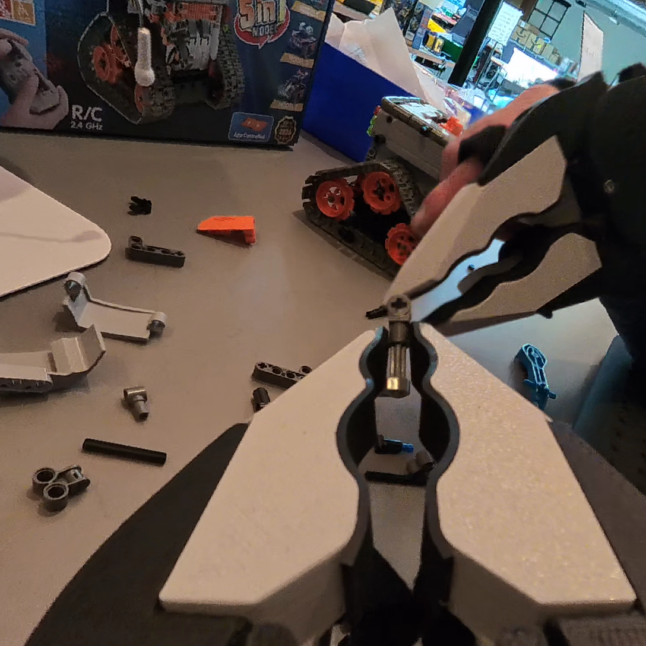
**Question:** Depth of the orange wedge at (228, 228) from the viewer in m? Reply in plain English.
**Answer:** 0.372 m, roughly.

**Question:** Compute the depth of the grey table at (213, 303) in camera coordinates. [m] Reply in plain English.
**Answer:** Estimated at 0.313 m.

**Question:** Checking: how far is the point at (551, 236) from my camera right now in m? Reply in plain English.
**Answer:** 0.212 m from the camera.

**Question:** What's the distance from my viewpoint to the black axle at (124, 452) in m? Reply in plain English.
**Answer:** I'd say 0.208 m.

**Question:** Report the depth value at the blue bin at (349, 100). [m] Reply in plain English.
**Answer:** Maybe 0.605 m.

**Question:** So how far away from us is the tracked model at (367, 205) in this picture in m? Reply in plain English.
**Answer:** 0.462 m, roughly.

